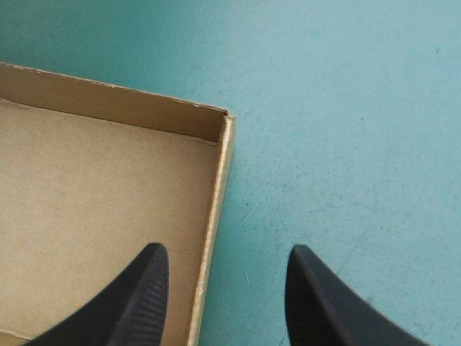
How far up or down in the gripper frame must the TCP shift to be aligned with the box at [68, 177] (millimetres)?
down 52 millimeters
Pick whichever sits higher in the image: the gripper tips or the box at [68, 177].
the box at [68, 177]
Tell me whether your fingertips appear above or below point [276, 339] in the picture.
above
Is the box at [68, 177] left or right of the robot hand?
left
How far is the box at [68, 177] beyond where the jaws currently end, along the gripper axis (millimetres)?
about 202 millimeters
